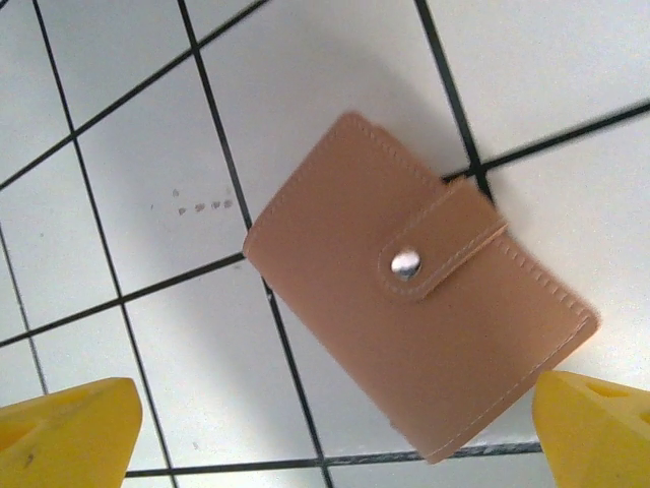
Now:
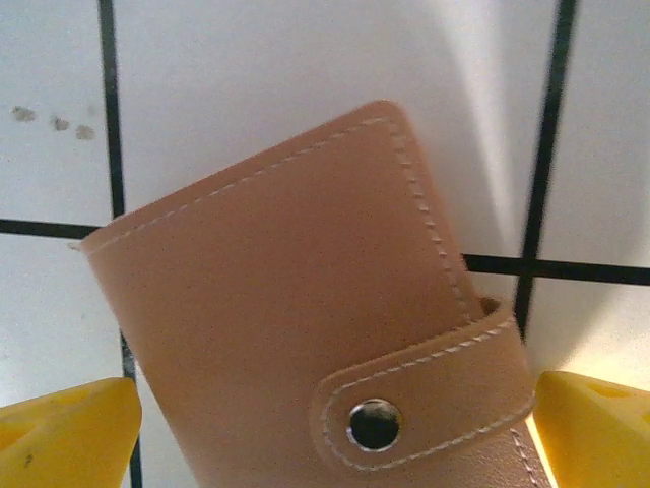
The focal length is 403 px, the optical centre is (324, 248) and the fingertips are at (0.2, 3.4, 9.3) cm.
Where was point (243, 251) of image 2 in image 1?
[314, 200]
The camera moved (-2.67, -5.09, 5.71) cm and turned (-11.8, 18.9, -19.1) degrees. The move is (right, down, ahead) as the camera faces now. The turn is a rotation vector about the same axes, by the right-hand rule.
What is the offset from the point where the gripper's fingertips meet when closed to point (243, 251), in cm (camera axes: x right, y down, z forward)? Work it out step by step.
Same point in image 1: (314, 200)
Lens distortion: small
Without the rotation = (314, 200) rotated by (11.8, -18.9, 19.1) degrees = (207, 83)
Shift in y = 83 - 251 = -168 px
Pixels from centre = 83 - 248 = -165 px
Depth = (focal length · move down - pixels from centre · move ahead) / shift = (403 · (-5.09) - (-165) · 5.71) / (-168) = (-2051.27 - (-942.15)) / (-168) = -1109.12 / (-168) = 6.6 cm
Right of the camera = (x - centre x) · depth / focal length = (243 - 324) · 6.6 / 403 = -1.3 cm
Down from the camera = (y - centre y) · depth / focal length = (251 - 248) · 6.6 / 403 = 0.0 cm
Offset = (right, down, depth) - fingertips = (-1.3, 0.0, 6.6) - (0.2, 3.4, 9.3) = (-1.5, -3.4, -2.7) cm
Would the fingertips close on that exact spot? no
